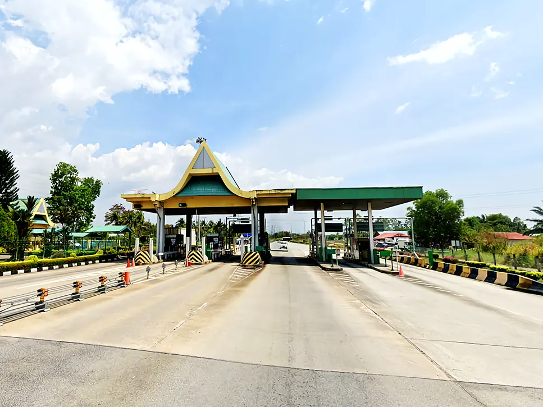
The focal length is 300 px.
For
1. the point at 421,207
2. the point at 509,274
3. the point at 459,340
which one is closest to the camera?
the point at 459,340

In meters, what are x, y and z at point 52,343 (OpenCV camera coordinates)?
(-4.10, 2.63, 5.68)

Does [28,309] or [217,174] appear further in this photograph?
[217,174]

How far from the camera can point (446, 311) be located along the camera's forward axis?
28.8 feet

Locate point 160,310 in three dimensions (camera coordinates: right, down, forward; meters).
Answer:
(-3.08, 2.99, 8.36)

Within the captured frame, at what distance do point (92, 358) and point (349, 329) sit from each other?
200 inches

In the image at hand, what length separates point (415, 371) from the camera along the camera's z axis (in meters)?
4.64

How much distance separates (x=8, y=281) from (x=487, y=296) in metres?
21.5

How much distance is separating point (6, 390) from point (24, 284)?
1244 centimetres

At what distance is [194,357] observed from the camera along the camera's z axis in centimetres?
505

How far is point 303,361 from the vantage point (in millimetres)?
4987

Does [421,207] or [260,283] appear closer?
[260,283]

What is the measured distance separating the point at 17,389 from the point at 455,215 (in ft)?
178

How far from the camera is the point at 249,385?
413 cm

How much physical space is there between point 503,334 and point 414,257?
902 inches

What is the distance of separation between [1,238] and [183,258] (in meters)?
14.4

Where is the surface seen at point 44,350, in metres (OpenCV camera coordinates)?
(-3.96, 2.58, 5.31)

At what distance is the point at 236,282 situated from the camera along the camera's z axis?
14.7 meters

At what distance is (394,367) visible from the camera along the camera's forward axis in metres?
4.74

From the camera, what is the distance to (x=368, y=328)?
6.92 metres

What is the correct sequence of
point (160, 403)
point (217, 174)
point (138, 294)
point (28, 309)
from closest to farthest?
point (160, 403)
point (28, 309)
point (138, 294)
point (217, 174)

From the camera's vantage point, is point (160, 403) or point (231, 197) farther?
point (231, 197)

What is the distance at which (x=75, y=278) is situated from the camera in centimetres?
1593
